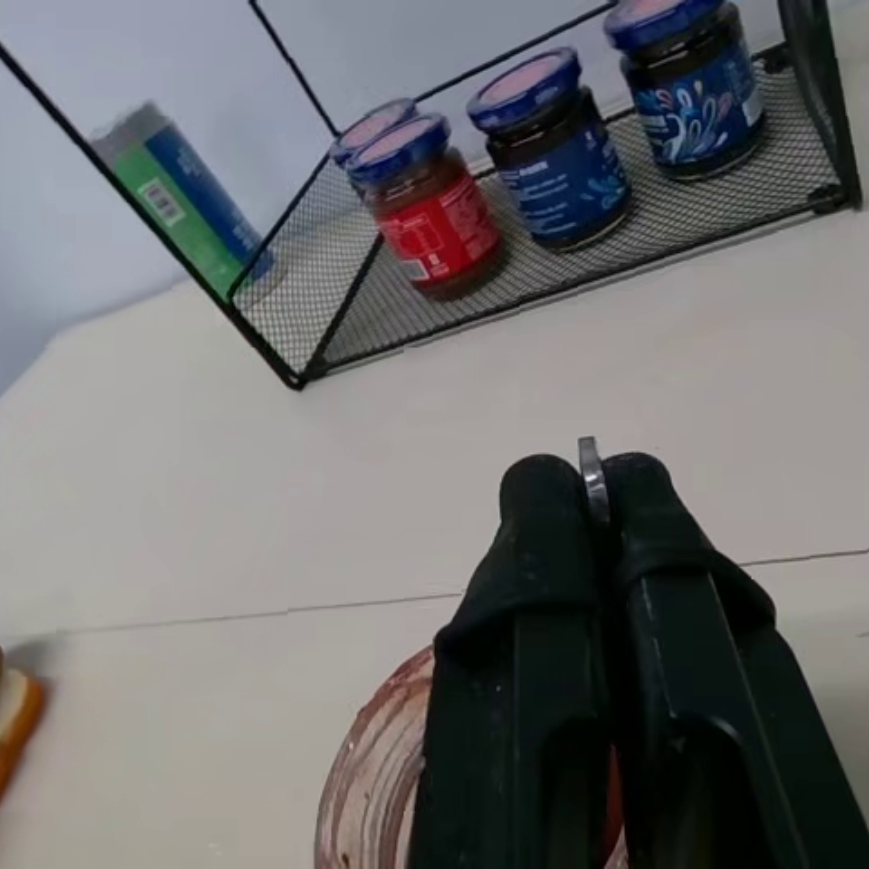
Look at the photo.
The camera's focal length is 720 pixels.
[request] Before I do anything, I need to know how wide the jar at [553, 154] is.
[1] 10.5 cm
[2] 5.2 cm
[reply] [2] 5.2 cm
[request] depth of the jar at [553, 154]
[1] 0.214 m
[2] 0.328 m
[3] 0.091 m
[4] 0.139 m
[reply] [2] 0.328 m
